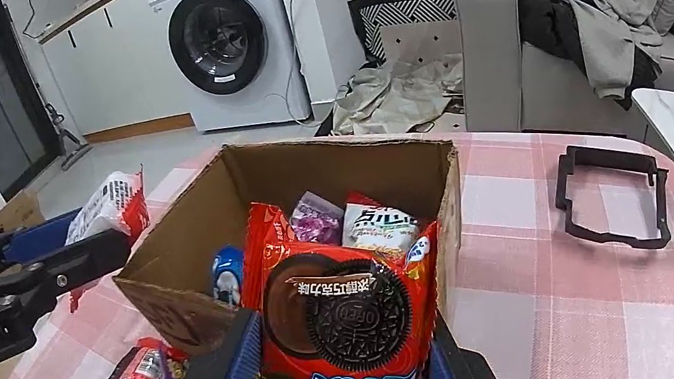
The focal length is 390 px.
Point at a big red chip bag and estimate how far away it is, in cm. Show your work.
Location: (345, 316)
Opposite edges: (261, 314), (432, 326)
Apparent span = sqrt((432 - 261)**2 + (326 - 314)**2) = 171 px
True span ~ 4.9 cm
Distance = focal length * true span / apparent span = 390 * 4.9 / 171 = 11.2 cm
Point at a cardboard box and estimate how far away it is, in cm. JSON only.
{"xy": [413, 175], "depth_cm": 27.6}
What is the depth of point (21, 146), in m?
1.871
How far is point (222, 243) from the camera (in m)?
0.324
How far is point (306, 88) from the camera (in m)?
1.589
